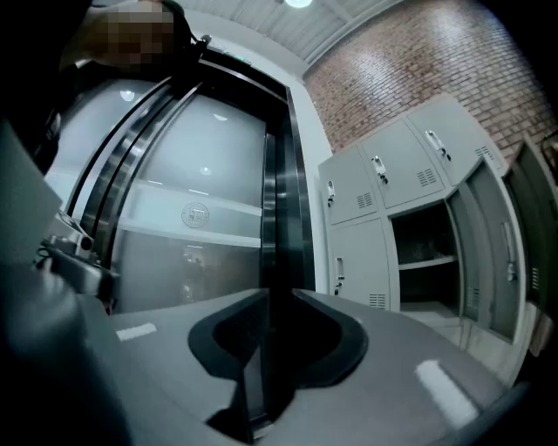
**Could you estimate how far pixel (387,146) is from the camera?**
48.3 cm.

**How far is pixel (354,200) from where the picture was taken?**
60.8 cm.

**Estimate how far from the lens pixel (293,155) is.**
80.2 cm.

**Give me the range from the camera to pixel (367,246).**
51.7 cm.

**distance from camera to pixel (295,111)?**
105.0 cm.

**Pixel (309,102) and pixel (233,255): which of them is farther from the lens?**
Pixel (309,102).

**Can you measure pixel (293,155) to pixel (309,102)?**
175.4 cm.

